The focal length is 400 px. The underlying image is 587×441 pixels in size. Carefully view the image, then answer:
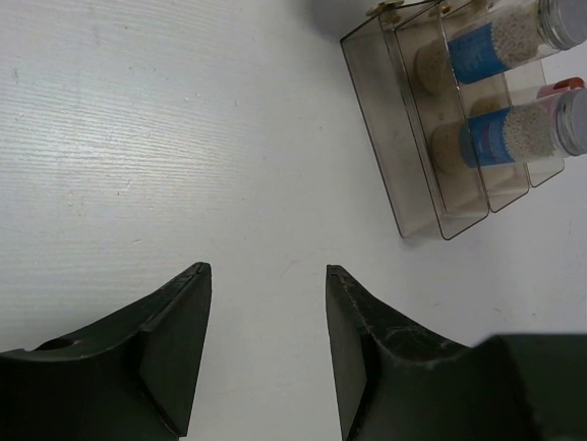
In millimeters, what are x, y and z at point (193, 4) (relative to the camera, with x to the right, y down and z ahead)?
(-85, -185, 340)

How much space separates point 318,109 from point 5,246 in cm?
29.2

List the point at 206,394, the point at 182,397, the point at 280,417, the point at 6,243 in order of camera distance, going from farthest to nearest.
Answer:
the point at 280,417, the point at 206,394, the point at 6,243, the point at 182,397

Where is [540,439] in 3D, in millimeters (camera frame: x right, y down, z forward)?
(20, 18, 32)

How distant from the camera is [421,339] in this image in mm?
79

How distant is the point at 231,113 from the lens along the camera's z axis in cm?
35.6

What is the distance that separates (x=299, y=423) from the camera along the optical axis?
384 mm

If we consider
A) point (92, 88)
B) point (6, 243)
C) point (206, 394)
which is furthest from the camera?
point (206, 394)

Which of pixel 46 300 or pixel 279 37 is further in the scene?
pixel 279 37

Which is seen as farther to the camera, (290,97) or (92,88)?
(290,97)

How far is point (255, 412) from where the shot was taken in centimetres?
36.1

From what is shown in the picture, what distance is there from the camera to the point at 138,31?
318 millimetres

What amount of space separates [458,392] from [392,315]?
0.164 feet

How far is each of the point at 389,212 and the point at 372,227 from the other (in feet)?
0.093

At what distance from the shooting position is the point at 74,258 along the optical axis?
0.292m

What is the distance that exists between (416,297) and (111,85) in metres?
0.377

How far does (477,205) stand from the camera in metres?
0.445

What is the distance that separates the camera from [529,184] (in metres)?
0.467

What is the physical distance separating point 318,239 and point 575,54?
0.563m

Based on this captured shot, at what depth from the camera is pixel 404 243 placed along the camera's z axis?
45.5 centimetres

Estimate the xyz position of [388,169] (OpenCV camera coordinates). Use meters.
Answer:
(0.104, -0.056, 0.444)

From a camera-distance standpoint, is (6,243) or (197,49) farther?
(197,49)

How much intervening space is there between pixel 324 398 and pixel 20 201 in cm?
32.0
